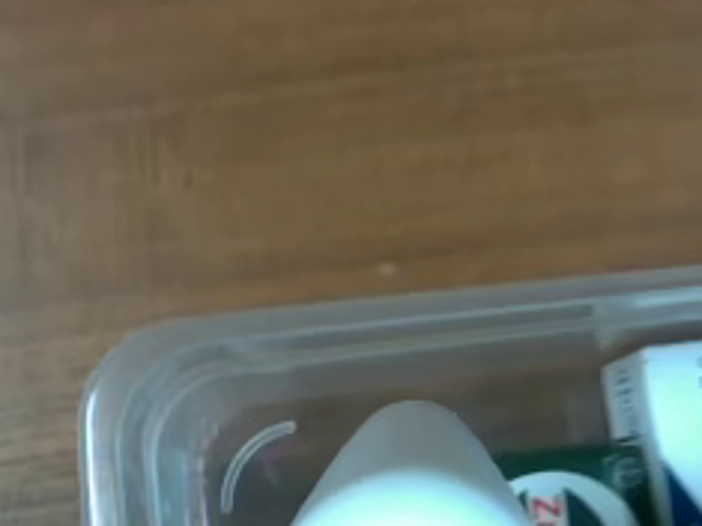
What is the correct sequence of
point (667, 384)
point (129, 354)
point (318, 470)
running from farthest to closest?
point (318, 470) → point (667, 384) → point (129, 354)

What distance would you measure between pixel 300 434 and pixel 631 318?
106mm

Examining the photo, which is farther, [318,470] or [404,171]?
[404,171]

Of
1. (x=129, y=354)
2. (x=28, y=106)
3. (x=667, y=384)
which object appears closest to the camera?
(x=129, y=354)

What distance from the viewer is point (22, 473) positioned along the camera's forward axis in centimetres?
27.0

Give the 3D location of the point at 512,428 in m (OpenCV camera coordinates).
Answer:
(0.048, 0.049, 0.281)

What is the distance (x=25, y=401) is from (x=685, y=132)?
0.215 metres

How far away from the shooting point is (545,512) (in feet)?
0.794

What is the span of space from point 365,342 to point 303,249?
34 millimetres

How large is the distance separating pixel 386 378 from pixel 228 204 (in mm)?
69

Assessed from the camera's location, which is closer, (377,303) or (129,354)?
(129,354)

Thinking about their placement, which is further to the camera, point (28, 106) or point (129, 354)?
point (28, 106)

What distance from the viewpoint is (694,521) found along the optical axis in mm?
235

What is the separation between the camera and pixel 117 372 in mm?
182

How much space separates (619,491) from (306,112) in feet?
0.474

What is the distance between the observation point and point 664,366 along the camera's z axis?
245 mm

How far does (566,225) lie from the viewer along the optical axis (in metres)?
0.297

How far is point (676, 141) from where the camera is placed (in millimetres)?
306

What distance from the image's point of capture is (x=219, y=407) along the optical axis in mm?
277

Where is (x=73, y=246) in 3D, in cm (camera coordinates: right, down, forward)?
(-7.9, -0.4, 28.6)

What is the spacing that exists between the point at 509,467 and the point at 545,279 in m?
0.069

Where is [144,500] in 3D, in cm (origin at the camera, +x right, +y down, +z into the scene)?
(-4.0, 4.6, 18.7)

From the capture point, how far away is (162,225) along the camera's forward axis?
28.9 cm
